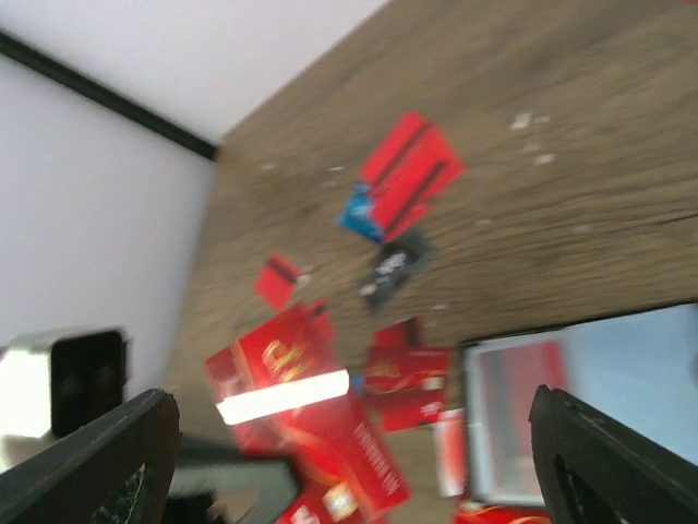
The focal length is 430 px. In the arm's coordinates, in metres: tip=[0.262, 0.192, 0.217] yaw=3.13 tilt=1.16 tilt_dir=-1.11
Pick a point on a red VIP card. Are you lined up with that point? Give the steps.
Red VIP card: pixel (277, 281)
Where the gripper would land if lowered vertically: (637, 466)
Offset right in the image ≈ -0.333 m
Offset up in the image ≈ 0.225 m
Image right, in the arm's axes = (cos(yaw), sin(yaw)) = (cos(3.13), sin(3.13)) = (-1.000, 0.012)
Image up, in the arm's axes = (-sin(yaw), cos(yaw)) = (-0.012, -1.000)
Move = offset right × image right + offset up × image up = -0.333 × (-1.000, 0.012) + 0.225 × (-0.012, -1.000) = (0.330, -0.229) m
Target = tip + move = (0.262, 0.192) + (0.330, -0.229) = (0.592, -0.037) m
Distance to move = √(0.330² + (-0.229)²) = 0.402 m
Lined up (within 0.02 m)? 0.402 ≥ 0.02, so no
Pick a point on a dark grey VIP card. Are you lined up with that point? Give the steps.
Dark grey VIP card: pixel (404, 257)
Where the gripper would land if lowered vertically: (637, 466)
Offset right in the image ≈ -0.136 m
Offset up in the image ≈ 0.179 m
Image right, in the arm's axes = (cos(yaw), sin(yaw)) = (cos(3.13), sin(3.13)) = (-1.000, 0.012)
Image up, in the arm's axes = (-sin(yaw), cos(yaw)) = (-0.012, -1.000)
Move = offset right × image right + offset up × image up = -0.136 × (-1.000, 0.012) + 0.179 × (-0.012, -1.000) = (0.134, -0.181) m
Target = tip + move = (0.262, 0.192) + (0.134, -0.181) = (0.396, 0.011) m
Distance to move = √(0.134² + (-0.181)²) = 0.225 m
Lined up (within 0.02 m)? 0.225 ≥ 0.02, so no
